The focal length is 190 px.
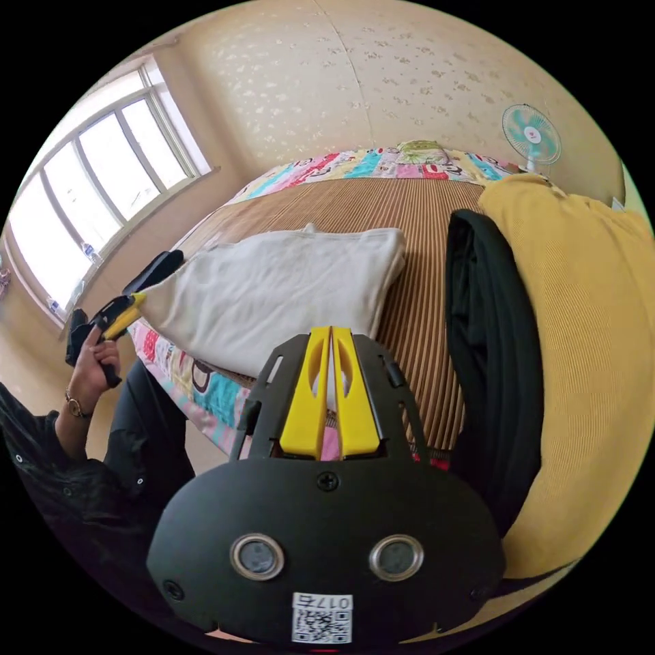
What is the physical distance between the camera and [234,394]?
302 millimetres

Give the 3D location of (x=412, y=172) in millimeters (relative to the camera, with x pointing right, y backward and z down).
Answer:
(444, -717, -837)

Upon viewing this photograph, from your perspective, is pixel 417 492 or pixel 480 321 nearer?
pixel 417 492

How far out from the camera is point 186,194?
4.319 feet

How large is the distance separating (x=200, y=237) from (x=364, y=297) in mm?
1147

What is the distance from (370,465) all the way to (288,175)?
1753mm

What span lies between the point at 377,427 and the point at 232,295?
39.5 cm

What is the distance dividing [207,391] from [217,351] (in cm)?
9.1

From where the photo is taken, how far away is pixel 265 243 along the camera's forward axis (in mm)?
443

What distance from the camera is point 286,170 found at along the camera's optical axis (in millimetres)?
1336

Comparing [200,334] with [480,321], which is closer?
[480,321]

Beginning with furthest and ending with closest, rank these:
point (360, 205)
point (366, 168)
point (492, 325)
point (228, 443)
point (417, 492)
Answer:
point (366, 168) → point (360, 205) → point (228, 443) → point (492, 325) → point (417, 492)

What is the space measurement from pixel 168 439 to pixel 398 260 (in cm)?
72.5

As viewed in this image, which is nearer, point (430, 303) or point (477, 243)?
point (477, 243)

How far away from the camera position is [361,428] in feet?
0.21

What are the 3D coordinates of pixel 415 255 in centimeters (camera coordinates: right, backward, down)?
(19.2, -37.0, -17.1)

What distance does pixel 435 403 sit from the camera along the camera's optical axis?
0.723 feet

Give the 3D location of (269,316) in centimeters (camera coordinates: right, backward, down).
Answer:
(-10.0, -32.5, -3.1)

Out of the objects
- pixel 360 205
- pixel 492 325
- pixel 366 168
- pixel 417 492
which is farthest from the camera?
pixel 366 168

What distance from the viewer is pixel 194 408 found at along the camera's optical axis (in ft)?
1.14

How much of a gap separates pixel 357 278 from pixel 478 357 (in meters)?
0.22

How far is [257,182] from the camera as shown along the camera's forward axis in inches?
53.03

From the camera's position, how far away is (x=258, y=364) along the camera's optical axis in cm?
27.9
